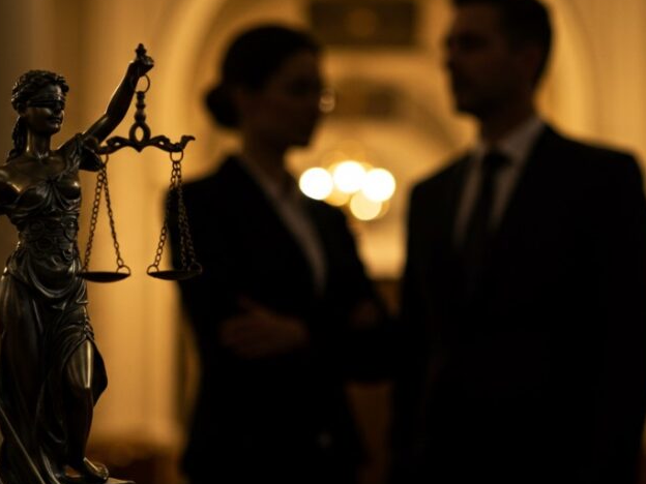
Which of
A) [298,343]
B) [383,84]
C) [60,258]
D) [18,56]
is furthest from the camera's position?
[383,84]

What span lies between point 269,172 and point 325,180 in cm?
1556

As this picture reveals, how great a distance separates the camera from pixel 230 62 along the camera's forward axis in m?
3.36

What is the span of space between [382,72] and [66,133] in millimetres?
12723

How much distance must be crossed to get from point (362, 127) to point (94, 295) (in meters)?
12.9

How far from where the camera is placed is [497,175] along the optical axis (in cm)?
322

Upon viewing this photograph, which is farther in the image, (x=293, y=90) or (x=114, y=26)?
(x=114, y=26)

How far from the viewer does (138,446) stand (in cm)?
1099

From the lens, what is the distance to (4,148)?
5118 millimetres

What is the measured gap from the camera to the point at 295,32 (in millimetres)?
3310

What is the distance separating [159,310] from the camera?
1249 centimetres

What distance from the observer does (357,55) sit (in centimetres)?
1922

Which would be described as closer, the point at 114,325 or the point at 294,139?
the point at 294,139

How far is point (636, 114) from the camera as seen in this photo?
12.3 metres

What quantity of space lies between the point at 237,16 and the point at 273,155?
43.6 ft

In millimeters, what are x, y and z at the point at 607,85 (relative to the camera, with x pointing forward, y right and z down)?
(12451, 2440, -1347)

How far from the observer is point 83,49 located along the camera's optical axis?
12.3 meters

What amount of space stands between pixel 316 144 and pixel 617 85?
10626 millimetres

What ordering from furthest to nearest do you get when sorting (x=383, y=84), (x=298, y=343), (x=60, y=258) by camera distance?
(x=383, y=84) > (x=298, y=343) > (x=60, y=258)

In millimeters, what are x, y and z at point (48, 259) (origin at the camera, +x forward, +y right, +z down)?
(1415, -266, 17)

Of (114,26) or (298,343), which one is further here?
(114,26)

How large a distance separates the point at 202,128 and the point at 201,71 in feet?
3.49

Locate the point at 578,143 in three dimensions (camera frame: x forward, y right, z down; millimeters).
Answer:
(3232, 569, -220)
